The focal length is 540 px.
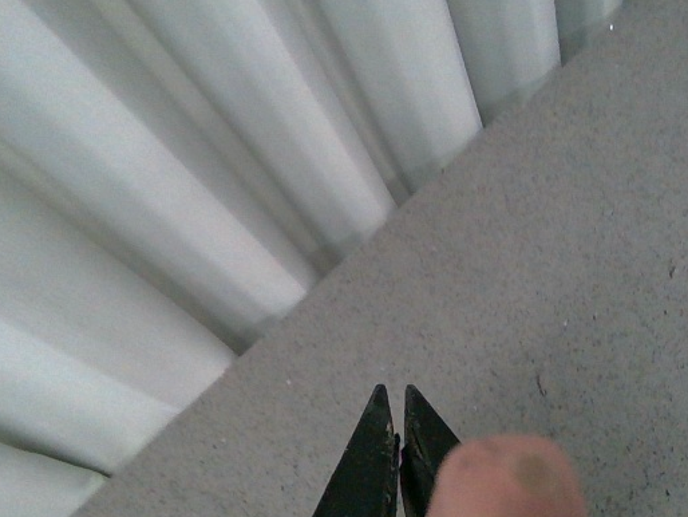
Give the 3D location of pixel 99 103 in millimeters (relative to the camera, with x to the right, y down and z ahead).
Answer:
(-154, -97, 335)

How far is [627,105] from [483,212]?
0.161 m

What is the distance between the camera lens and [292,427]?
44.9 cm

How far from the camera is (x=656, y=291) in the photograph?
386 millimetres

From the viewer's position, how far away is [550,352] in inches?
15.47

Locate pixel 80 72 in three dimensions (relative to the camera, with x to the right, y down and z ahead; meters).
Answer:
(-0.157, -0.111, 0.318)

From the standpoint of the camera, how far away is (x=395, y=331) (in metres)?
0.460

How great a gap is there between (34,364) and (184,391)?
136mm

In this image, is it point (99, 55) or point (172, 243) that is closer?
point (99, 55)

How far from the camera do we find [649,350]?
366mm

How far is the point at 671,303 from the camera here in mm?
377

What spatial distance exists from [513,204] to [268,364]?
26.8 cm

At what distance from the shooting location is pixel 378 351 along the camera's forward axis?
456 mm

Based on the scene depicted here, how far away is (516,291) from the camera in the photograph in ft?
1.420

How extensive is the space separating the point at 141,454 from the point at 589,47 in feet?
1.961

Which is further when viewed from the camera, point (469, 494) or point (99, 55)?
point (99, 55)

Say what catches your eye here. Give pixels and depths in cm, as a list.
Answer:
- chopstick [497,508]: 6.6 cm

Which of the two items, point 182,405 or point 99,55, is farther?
point 182,405
